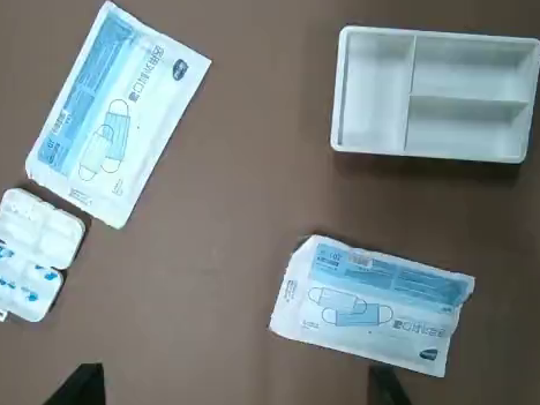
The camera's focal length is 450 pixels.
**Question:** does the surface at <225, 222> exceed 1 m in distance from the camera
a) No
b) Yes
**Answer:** a

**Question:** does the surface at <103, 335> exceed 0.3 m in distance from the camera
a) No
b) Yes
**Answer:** b

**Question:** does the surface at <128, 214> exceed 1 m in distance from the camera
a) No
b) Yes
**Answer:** a

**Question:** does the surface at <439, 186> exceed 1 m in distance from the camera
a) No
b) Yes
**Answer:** a

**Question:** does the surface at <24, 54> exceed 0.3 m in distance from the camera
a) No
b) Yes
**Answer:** b

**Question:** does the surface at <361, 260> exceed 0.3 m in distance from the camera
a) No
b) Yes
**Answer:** b

